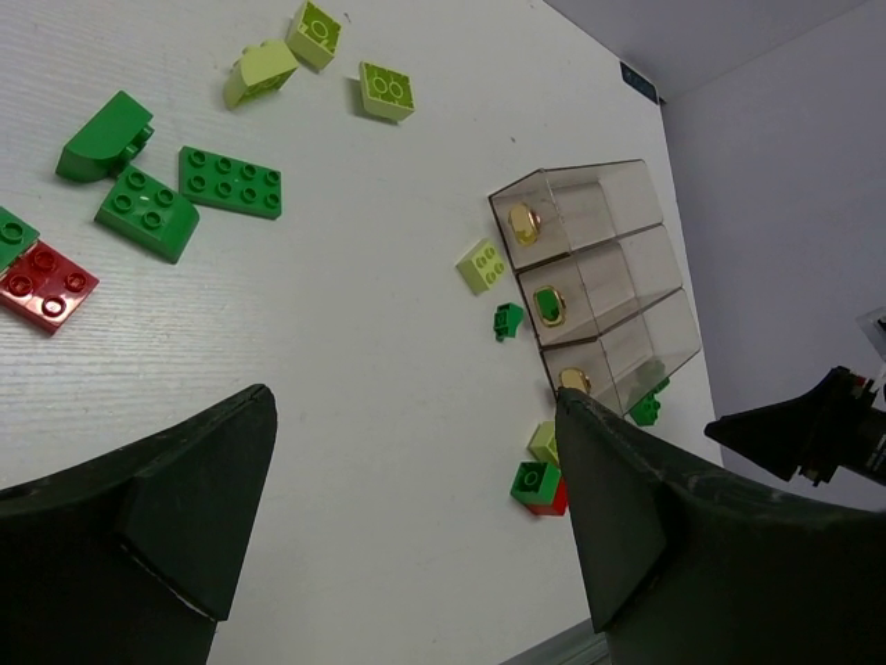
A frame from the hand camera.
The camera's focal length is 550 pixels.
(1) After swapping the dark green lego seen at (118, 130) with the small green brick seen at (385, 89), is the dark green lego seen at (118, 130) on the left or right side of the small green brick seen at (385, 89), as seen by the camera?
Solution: right
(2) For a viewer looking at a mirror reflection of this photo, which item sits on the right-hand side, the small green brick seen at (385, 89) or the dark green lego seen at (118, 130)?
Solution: the dark green lego
